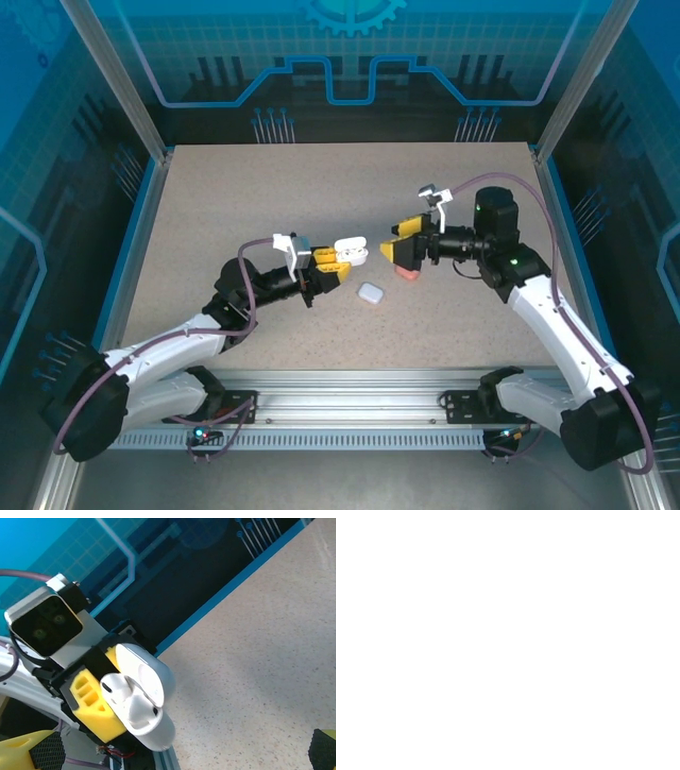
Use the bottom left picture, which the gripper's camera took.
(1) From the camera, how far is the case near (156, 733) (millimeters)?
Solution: about 136 mm
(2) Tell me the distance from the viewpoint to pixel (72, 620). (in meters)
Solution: about 0.212 m
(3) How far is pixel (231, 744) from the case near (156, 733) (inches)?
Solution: about 13.1 in
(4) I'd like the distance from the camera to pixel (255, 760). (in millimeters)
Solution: about 377 mm
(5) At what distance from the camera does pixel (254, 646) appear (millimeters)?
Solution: about 540 mm
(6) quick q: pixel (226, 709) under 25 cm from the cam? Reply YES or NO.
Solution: NO
